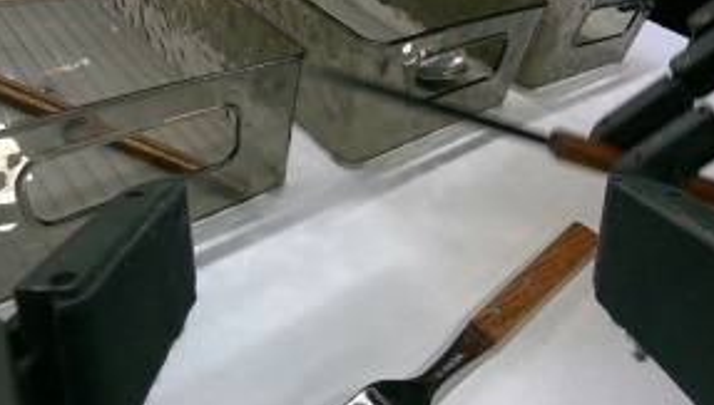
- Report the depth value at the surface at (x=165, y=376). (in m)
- The depth is 0.193 metres.
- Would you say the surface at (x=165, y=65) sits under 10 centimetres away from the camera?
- No.
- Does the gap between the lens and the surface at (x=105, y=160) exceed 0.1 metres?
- Yes.
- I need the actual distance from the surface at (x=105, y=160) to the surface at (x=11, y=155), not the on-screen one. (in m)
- Straight line: 0.099 metres.
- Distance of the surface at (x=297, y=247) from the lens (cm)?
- Roughly 24.7 centimetres.
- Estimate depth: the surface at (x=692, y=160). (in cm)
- Around 19.4 centimetres.
